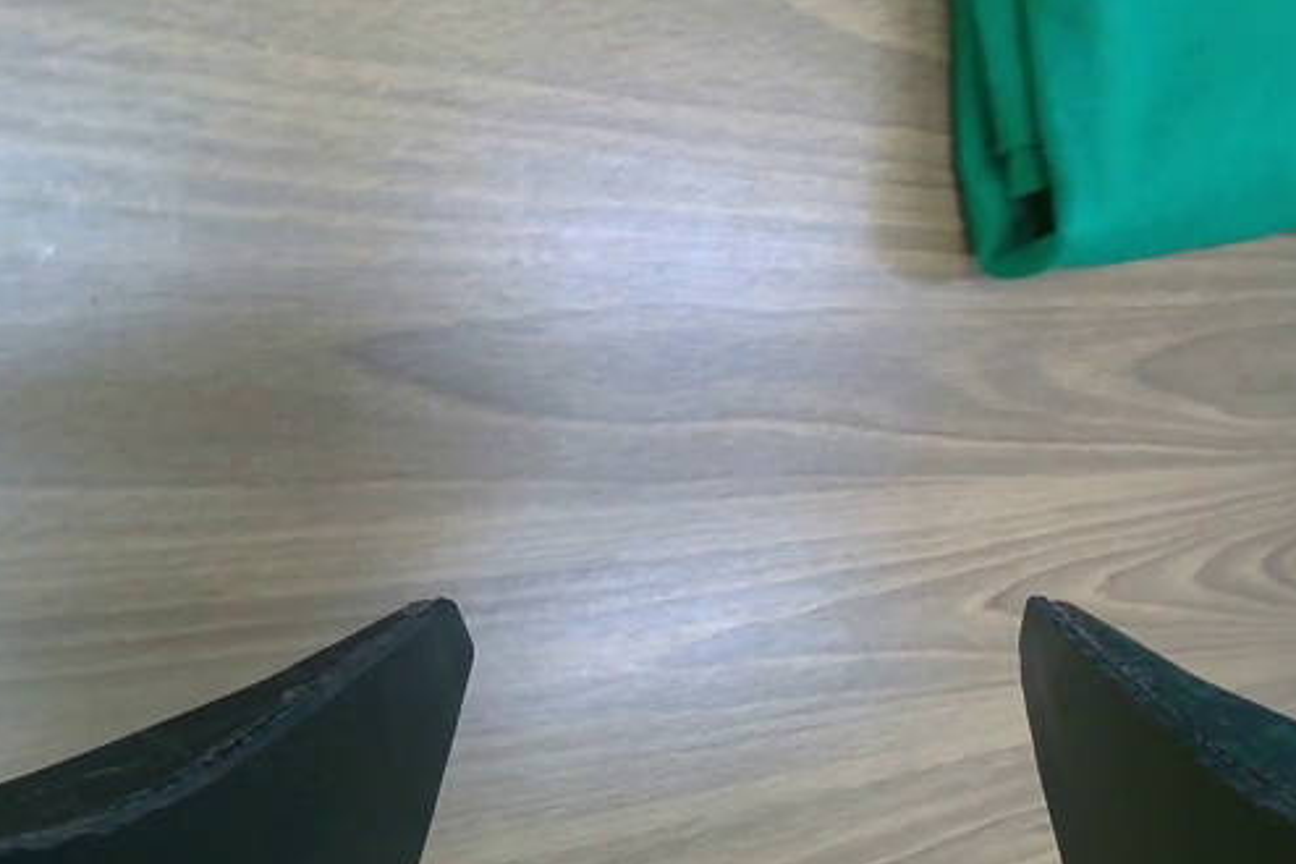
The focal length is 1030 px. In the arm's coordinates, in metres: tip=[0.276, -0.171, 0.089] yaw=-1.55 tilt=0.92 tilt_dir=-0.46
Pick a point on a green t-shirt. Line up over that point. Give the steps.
Green t-shirt: at (1237, 51)
Spot straight below the gripper: (559, 552)
Error right in the picture ≈ 0.177 m
Error up in the picture ≈ 0.122 m
Picture right, in the arm's axes = (cos(yaw), sin(yaw)) = (cos(-1.55), sin(-1.55)) = (0.021, -1.000)
Picture up, in the arm's axes = (-sin(yaw), cos(yaw)) = (1.000, 0.021)
Move = error right × picture right + error up × picture up = 0.177 × (0.021, -1.000) + 0.122 × (1.000, 0.021) = (0.126, -0.174) m
Target = tip + move = (0.276, -0.171) + (0.126, -0.174) = (0.402, -0.345) m
Length of the move = √(0.126² + (-0.174)²) = 0.215 m
Lined up already (within 0.02 m)? 0.215 ≥ 0.02, so no
